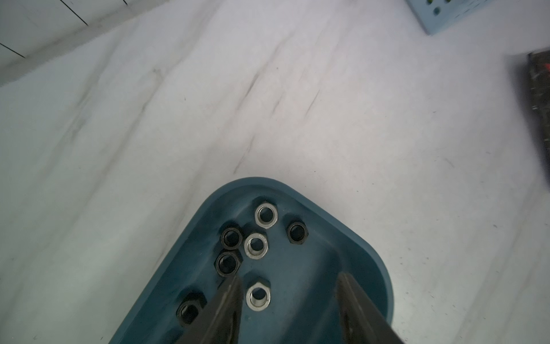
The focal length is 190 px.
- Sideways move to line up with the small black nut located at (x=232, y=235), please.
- 5.2 cm to the left
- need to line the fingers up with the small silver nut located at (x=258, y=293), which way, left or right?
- left
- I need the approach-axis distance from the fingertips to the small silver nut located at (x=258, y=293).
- approximately 6.1 cm
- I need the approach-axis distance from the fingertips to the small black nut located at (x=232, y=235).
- approximately 8.4 cm
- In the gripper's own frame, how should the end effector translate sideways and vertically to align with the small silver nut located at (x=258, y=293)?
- 2.6 cm to the left and 10.2 cm down
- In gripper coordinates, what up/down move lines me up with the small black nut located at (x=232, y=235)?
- 5.2 cm down
